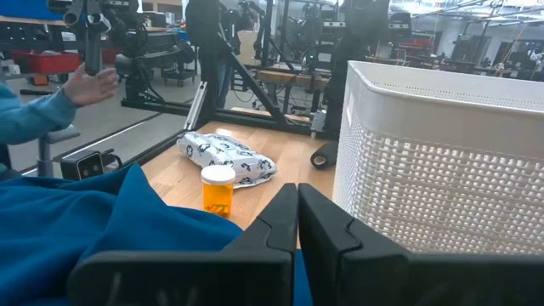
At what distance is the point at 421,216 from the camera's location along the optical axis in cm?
16.3

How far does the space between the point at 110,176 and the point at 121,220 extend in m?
0.113

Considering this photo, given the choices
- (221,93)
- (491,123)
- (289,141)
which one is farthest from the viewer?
(221,93)

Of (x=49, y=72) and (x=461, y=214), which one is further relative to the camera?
(x=49, y=72)

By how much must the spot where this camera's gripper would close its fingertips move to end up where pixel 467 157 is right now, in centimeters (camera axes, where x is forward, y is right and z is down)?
(3.3, 9.2, -1.6)

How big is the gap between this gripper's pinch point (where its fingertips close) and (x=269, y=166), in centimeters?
38.4

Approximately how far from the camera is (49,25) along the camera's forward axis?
12.100 ft

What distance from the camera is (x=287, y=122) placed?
29.85 inches

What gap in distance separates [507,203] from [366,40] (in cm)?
47.8

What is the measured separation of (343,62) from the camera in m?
0.624

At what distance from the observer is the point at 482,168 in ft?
0.467

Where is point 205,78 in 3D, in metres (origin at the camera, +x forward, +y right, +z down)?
(0.759, -0.181, -0.208)

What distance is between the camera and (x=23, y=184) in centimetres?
24.6

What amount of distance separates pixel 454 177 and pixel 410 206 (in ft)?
0.095

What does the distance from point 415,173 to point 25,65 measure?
4620 mm

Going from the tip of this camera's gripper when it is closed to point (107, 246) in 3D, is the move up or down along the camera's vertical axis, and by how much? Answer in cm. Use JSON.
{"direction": "down", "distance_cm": 3.1}

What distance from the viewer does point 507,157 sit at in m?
0.137

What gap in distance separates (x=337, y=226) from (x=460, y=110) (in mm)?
107

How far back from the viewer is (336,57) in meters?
0.627

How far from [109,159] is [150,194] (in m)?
0.297

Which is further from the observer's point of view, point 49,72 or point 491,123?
point 49,72

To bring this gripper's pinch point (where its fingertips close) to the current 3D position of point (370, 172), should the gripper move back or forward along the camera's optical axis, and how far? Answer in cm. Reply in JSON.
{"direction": "forward", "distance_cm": 5.4}

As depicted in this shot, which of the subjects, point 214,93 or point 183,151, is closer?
point 183,151

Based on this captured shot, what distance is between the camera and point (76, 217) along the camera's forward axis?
0.193 meters

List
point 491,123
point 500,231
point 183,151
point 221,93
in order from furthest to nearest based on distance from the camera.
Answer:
1. point 221,93
2. point 183,151
3. point 500,231
4. point 491,123

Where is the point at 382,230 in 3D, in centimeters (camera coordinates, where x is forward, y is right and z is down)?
(17.4, 7.1, 4.9)

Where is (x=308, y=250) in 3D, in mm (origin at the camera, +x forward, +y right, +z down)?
(85, 12, 30)
